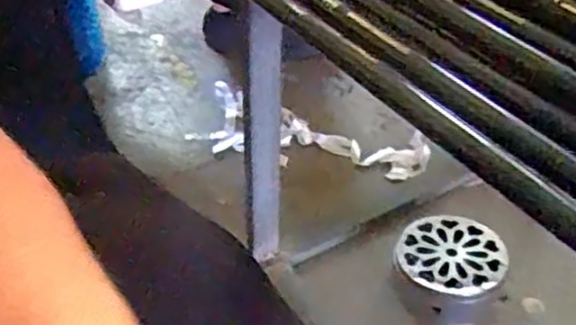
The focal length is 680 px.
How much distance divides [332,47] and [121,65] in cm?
91.5

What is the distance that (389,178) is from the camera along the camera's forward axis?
41.41 inches

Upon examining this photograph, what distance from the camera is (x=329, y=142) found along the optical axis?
3.568 ft

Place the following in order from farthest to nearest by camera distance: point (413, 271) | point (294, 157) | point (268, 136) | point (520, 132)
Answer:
point (294, 157), point (413, 271), point (268, 136), point (520, 132)

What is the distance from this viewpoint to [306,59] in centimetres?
121.0

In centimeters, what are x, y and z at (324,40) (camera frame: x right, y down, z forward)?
(2.0, -6.9, 38.8)

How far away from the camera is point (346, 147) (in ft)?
3.540

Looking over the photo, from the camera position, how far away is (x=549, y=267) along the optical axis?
2.993 ft

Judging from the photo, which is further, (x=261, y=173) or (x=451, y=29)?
(x=261, y=173)

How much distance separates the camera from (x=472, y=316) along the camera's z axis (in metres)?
0.874

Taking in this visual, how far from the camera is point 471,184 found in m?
1.006

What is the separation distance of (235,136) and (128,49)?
0.304 metres

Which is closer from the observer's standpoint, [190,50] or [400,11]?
[400,11]

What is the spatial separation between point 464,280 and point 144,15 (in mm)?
828

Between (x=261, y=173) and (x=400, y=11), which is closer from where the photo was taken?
(x=400, y=11)

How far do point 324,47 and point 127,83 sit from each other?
85.7 centimetres

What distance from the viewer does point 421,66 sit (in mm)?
368

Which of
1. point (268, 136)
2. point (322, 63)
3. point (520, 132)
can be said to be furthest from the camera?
point (322, 63)

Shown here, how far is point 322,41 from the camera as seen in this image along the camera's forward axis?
0.389 metres

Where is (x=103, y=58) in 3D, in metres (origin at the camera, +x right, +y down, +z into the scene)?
(-0.331, -0.186, 1.206)

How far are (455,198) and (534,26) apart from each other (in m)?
0.640

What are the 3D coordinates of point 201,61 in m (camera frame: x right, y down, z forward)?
(-0.160, -0.185, 1.242)

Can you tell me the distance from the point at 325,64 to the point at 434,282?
49.6cm
